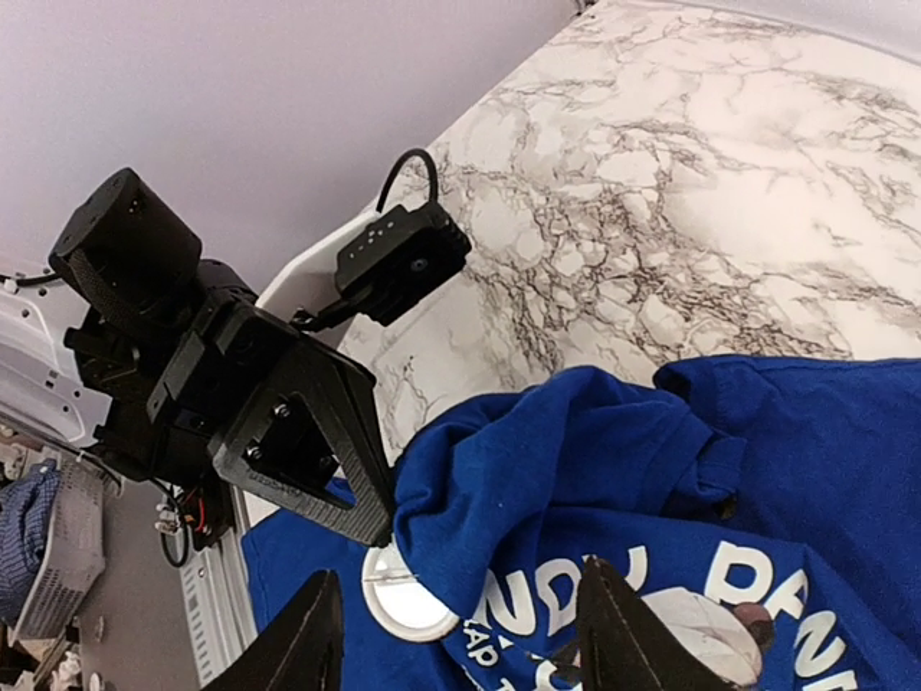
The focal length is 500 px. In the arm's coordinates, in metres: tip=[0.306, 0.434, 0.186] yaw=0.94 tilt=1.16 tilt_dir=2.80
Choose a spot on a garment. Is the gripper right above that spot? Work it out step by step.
Garment: at (813, 467)
Going straight down, the gripper lands at: (640, 612)
Gap right in the image: about 0.103 m
Gap up in the image: about 0.049 m
Image right, in the arm's axes = (cos(yaw), sin(yaw)) = (cos(0.94), sin(0.94)) = (0.590, 0.808)
Image up, in the arm's axes = (-sin(yaw), cos(yaw)) = (-0.808, 0.590)
Move = gap right * image right + gap up * image up = 0.103 * (0.590, 0.808) + 0.049 * (-0.808, 0.590) = (0.021, 0.112) m
Goal = tip + move = (0.306, 0.434) + (0.021, 0.112) = (0.327, 0.546) m
Distance to move = sqrt(0.021^2 + 0.112^2) = 0.114 m
Lined up (within 0.02 m)? 0.114 >= 0.02, so no
